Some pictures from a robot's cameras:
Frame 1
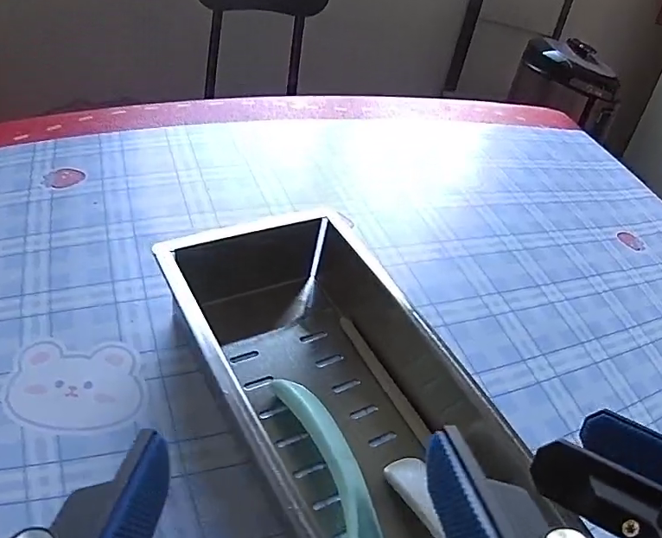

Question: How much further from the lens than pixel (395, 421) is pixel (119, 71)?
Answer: 78.7 cm behind.

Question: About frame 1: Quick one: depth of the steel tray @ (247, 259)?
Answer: Looks like 26.4 cm.

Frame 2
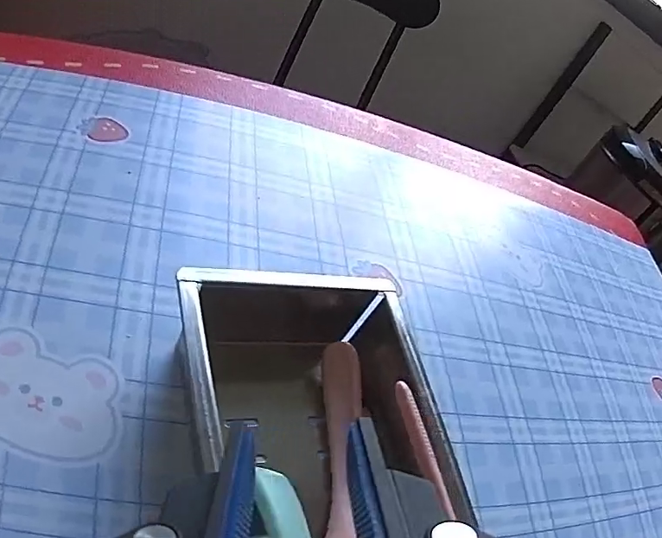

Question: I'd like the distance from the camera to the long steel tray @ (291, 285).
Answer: Depth: 21.4 cm.

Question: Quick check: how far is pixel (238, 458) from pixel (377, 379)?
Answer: About 13.5 cm, straight-line.

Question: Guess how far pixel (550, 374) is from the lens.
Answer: Pixel (550, 374) sits about 31.5 cm away.

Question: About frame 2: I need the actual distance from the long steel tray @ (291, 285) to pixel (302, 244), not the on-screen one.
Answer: Roughly 8.2 cm in a straight line.

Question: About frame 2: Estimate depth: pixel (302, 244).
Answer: It's 29.3 cm away.

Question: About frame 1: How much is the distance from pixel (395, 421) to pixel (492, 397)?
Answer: Roughly 5.8 cm.

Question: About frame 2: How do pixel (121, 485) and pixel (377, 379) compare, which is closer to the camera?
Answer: Pixel (121, 485) is closer.

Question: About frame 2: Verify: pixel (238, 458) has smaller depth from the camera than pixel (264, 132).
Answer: Yes.

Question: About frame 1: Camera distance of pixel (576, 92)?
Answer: Maybe 111.5 cm.

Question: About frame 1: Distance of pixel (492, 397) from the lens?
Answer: About 25.9 cm from the camera.

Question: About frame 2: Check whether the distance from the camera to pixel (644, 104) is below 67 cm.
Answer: No.

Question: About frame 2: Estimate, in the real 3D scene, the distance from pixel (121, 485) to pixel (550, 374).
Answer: 26.0 cm

